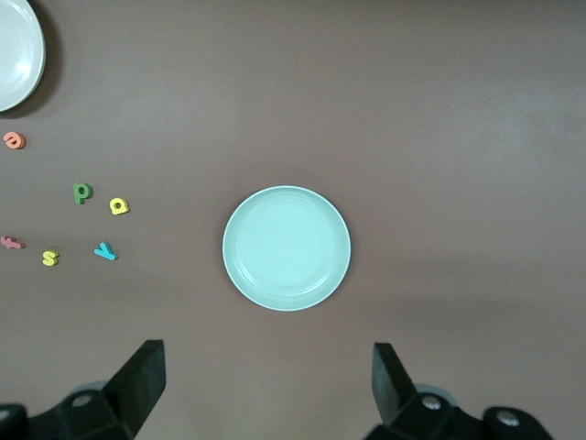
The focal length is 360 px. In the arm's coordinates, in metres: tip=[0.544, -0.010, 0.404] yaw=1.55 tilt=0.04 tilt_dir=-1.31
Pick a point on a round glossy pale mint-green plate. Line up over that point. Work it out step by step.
Round glossy pale mint-green plate: at (286, 236)
Spot straight below the gripper: (295, 227)
Error right in the image ≈ -0.015 m
Error up in the image ≈ -0.014 m
Image right, in the arm's axes = (cos(yaw), sin(yaw)) = (cos(1.55), sin(1.55)) = (0.021, 1.000)
Image up, in the arm's axes = (-sin(yaw), cos(yaw)) = (-1.000, 0.021)
Move = error right × image right + error up × image up = -0.015 × (0.021, 1.000) + (-0.014) × (-1.000, 0.021) = (0.014, -0.015) m
Target = tip + move = (0.544, -0.010) + (0.014, -0.015) = (0.558, -0.025) m
Distance to move = √(0.014² + (-0.015)²) = 0.021 m
Lined up already (within 0.02 m)? 0.021 ≥ 0.02, so no
